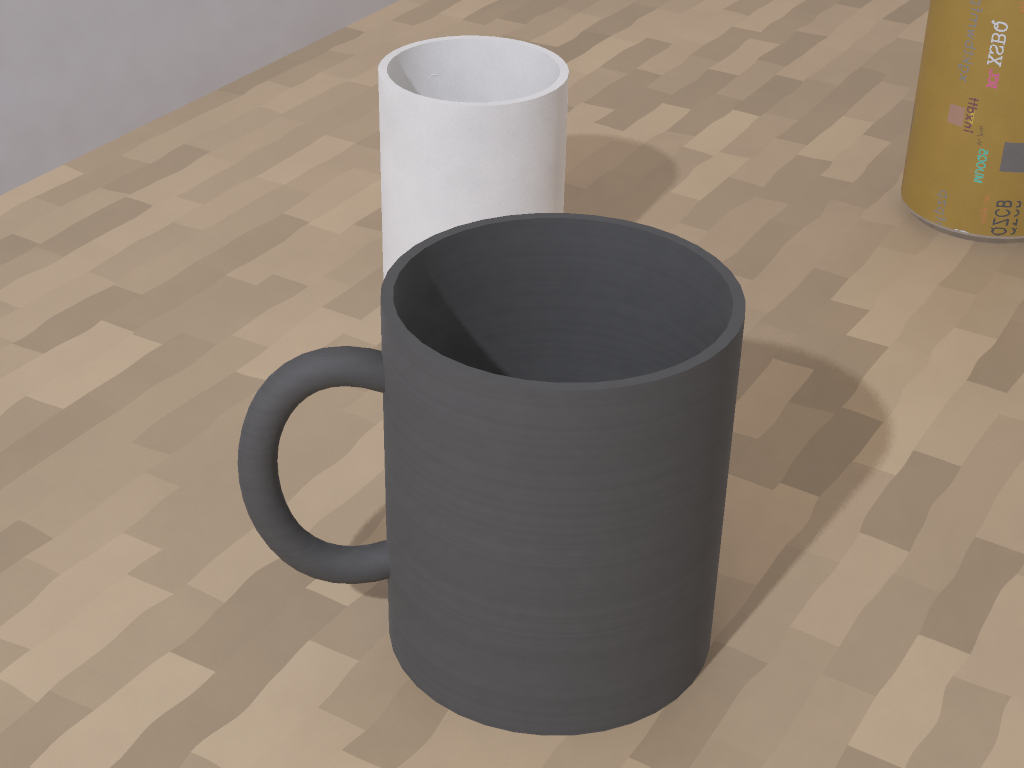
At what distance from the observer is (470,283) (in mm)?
439

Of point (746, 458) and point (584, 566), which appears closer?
point (584, 566)

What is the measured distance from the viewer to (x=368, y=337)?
58.5 centimetres

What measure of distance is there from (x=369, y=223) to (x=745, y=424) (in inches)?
7.63

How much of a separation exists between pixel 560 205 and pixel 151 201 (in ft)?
0.603

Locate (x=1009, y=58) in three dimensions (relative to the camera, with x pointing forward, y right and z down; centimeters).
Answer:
(61.3, 18.3, -12.0)

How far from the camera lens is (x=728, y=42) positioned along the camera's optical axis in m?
0.841

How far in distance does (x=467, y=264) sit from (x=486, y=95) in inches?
7.44

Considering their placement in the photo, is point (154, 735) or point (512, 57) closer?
point (154, 735)

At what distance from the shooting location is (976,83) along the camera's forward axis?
0.623 metres

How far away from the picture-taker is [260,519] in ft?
1.380

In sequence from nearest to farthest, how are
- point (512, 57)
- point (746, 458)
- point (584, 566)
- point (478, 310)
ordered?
point (584, 566) < point (478, 310) < point (746, 458) < point (512, 57)

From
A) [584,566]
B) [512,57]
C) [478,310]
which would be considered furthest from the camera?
[512,57]

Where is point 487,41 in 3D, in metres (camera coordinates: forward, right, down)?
(0.598, -0.009, -0.123)

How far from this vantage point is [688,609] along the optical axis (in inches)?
16.42

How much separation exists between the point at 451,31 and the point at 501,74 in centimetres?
25.4

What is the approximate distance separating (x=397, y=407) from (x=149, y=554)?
121mm

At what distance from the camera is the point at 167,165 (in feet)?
2.308

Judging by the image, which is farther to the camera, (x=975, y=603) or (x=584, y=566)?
(x=975, y=603)

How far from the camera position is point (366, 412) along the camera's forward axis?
54.4 cm

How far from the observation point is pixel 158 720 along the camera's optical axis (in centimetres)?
42.1

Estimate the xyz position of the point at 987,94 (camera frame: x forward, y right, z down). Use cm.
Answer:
(62.3, 17.8, -10.8)

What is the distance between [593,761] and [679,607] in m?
0.044
